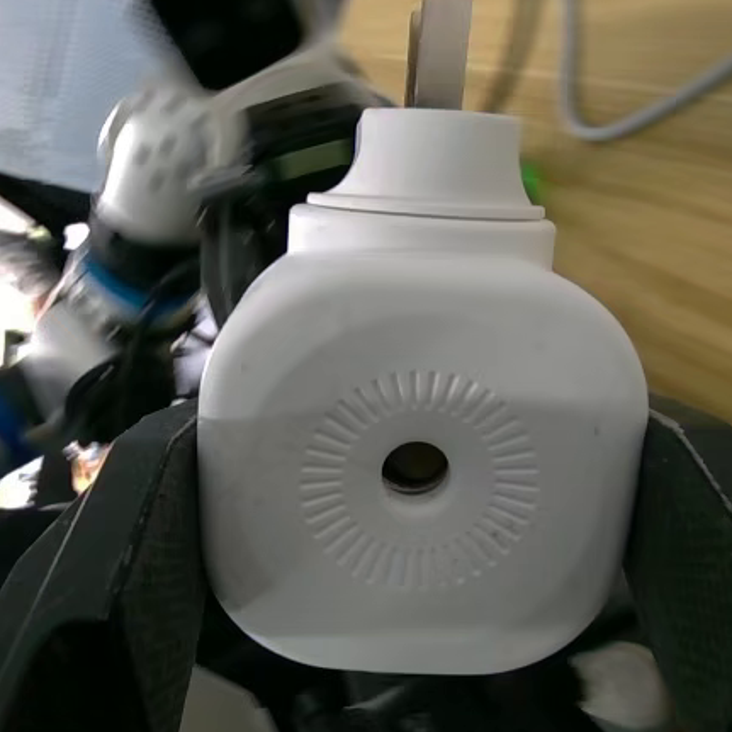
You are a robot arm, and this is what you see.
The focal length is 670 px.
Do you know how wide the bottle at <423, 408> is? Give it in inches. Answer in JSON.
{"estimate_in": 2.2}
i need the depth for the bottle at <423, 408>
Give it in inches. Answer in JSON.
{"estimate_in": 3.1}
What distance separates the white cap at <427, 162> from the camera? Give it in inches. Answer in JSON.
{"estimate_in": 3.2}
Distance, the white cap at <427, 162> to the bottle at <423, 408>? Give it in inches. Answer in JSON.
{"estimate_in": 1.2}
